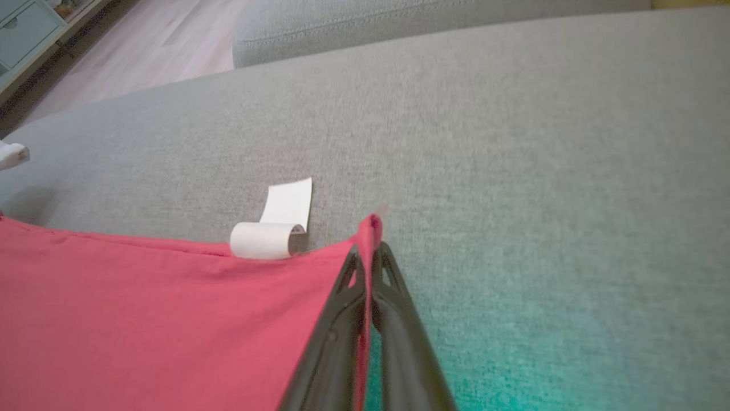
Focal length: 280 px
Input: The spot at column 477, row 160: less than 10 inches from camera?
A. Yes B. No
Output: A.
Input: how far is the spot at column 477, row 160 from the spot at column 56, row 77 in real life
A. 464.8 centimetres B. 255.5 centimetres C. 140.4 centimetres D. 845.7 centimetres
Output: B.
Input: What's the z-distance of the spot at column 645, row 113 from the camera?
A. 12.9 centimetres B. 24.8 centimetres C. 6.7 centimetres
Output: A.
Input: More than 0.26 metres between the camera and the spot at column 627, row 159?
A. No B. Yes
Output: A.
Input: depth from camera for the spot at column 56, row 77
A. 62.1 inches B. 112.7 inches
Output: A.
